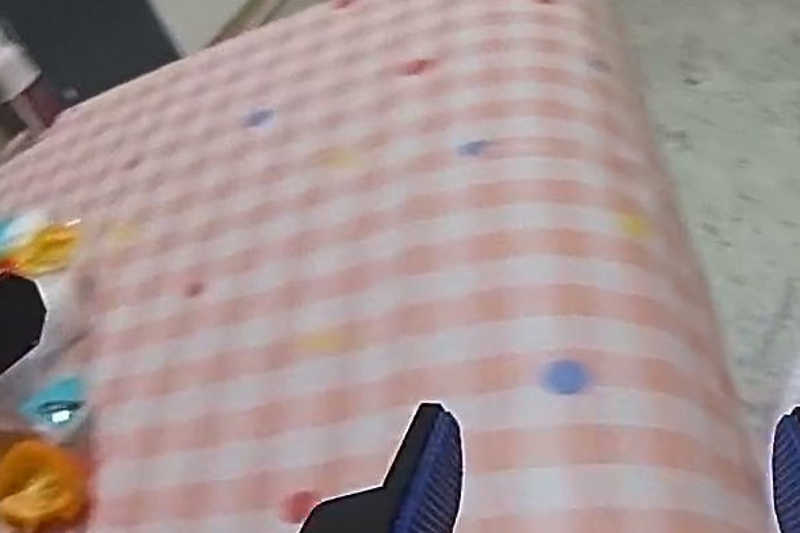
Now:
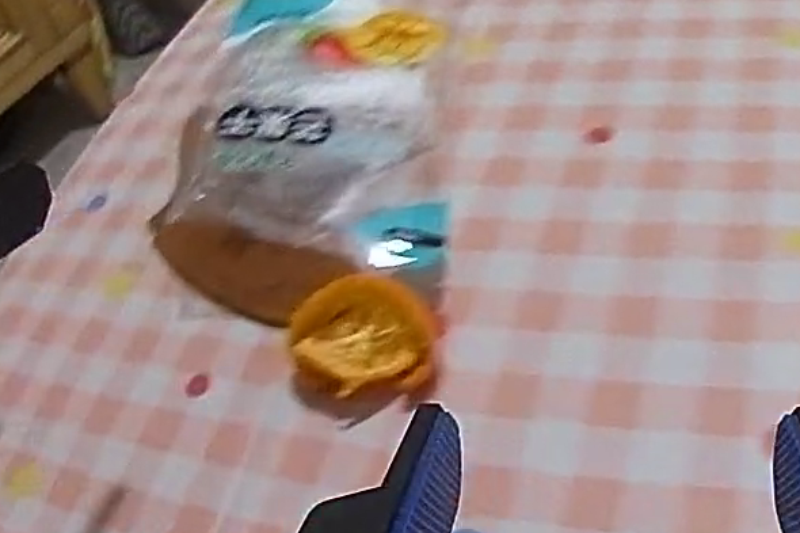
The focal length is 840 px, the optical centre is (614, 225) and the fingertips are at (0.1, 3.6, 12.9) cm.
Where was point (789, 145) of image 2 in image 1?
[329, 259]
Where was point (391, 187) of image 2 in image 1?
[55, 370]
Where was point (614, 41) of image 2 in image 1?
[216, 202]
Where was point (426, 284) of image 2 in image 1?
[76, 439]
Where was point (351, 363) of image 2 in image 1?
[32, 508]
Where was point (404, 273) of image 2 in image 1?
[60, 434]
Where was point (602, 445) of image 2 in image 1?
out of view
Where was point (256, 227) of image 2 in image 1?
out of view
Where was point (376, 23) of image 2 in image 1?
[38, 239]
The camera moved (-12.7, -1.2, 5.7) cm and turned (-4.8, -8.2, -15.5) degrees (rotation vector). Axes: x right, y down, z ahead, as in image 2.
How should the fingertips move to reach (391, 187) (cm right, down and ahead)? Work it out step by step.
Match in image 1: (55, 370)
Lens distortion: too large to triangulate
Depth by eye ≈ 26.4 cm
Right of the camera ≈ -7.2 cm
Down from the camera ≈ -1.2 cm
Offset = (right, down, depth) − fingertips = (-7.2, -1.2, 26.4) − (0.1, 3.6, 12.9) = (-7.3, -4.8, 13.5) cm
Is that point where the fingertips would close? no
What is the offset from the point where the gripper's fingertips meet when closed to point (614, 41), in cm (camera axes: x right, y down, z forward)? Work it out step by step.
Match in image 1: (216, 202)
Lens distortion: too large to triangulate
Depth by eye ≈ 34.7 cm
Right of the camera = (x − centre x) × depth ÷ focal length = (614 − 614) × 34.7 ÷ 840 = 0.0 cm
Down from the camera = (y − centre y) × depth ÷ focal length = (41 − 225) × 34.7 ÷ 840 = -7.6 cm
Offset = (right, down, depth) − fingertips = (0.0, -7.6, 34.7) − (0.1, 3.6, 12.9) = (-0.1, -11.2, 21.8) cm
Is that point where the fingertips would close? no
